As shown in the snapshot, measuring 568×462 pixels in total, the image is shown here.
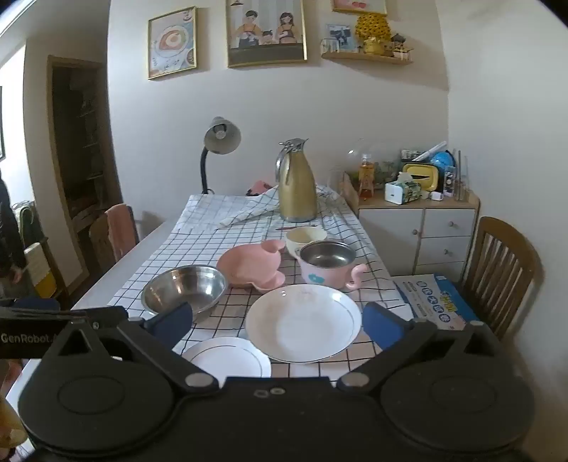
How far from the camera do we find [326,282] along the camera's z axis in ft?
1.774

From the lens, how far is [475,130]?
886mm

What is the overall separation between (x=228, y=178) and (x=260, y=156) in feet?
0.676

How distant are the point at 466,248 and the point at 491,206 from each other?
0.867ft

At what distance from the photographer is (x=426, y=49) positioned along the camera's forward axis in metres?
0.957

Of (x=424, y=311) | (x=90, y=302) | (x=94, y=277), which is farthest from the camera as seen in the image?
(x=94, y=277)

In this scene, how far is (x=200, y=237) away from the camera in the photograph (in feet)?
2.897

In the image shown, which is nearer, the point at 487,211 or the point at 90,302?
the point at 90,302

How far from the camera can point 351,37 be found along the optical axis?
0.930m

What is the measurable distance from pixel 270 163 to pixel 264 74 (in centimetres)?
46.3

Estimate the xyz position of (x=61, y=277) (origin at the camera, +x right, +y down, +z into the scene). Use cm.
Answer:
(-182.3, 29.3, 162.2)

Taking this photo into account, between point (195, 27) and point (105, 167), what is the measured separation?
215.0 cm

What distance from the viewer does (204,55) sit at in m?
1.052

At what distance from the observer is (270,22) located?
3.141 ft

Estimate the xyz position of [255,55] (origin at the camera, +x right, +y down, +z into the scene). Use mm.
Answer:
(-121, -903, 1040)

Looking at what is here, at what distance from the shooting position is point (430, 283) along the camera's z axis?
101.8cm

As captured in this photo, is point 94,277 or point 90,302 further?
point 94,277

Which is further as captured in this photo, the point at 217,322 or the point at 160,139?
the point at 160,139

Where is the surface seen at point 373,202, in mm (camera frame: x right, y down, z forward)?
(388, -167, 1044)

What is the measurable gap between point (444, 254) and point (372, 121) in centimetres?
74.3

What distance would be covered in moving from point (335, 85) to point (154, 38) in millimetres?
1008

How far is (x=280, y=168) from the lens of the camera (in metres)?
0.901

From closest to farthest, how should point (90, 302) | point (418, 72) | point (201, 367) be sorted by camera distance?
point (201, 367) → point (90, 302) → point (418, 72)
